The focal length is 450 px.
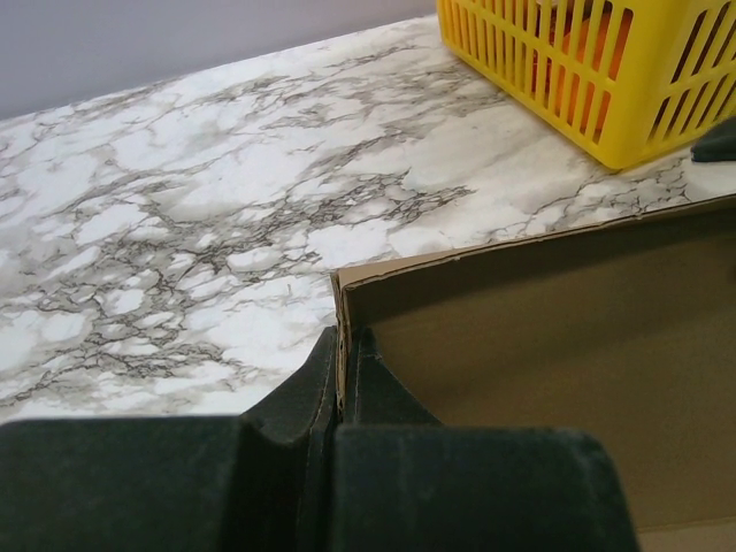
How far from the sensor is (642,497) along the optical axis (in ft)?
0.580

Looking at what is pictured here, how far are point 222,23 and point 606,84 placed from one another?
430mm

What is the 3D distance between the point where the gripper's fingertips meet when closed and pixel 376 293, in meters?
0.018

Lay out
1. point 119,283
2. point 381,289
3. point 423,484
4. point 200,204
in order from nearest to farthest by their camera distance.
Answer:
1. point 423,484
2. point 381,289
3. point 119,283
4. point 200,204

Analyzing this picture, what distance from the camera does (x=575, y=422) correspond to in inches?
6.46

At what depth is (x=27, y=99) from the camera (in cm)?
52.2

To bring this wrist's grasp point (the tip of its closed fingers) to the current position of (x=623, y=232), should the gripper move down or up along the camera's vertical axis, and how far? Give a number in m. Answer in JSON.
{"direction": "up", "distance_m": 0.034}

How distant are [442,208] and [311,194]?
0.104 m

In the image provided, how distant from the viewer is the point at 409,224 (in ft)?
1.039

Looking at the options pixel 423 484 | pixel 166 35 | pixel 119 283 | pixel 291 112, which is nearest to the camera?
pixel 423 484

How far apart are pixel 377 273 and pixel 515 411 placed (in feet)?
0.240

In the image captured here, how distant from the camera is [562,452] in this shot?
3.2cm

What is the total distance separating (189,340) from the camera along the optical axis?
280 millimetres

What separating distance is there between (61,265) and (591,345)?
1.211ft

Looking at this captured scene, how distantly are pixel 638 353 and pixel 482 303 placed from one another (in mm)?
61

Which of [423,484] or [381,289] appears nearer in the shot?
[423,484]

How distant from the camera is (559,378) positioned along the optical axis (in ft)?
0.519

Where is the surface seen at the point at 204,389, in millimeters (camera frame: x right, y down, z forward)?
(-96, 62, 257)

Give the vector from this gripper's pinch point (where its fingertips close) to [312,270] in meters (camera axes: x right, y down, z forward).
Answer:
(-0.033, -0.026, 0.153)

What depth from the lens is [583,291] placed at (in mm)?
149

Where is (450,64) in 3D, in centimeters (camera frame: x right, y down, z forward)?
(8.0, -21.9, 45.3)

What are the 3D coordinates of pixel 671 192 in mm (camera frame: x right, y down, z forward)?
(202, -60, 301)

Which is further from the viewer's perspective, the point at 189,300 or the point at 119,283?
the point at 119,283

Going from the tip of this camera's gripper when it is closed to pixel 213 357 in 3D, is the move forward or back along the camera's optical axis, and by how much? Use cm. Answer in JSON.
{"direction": "forward", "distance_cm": 12.1}

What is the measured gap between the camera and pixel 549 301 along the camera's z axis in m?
0.150

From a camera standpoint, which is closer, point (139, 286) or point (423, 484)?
point (423, 484)

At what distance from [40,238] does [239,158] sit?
176 millimetres
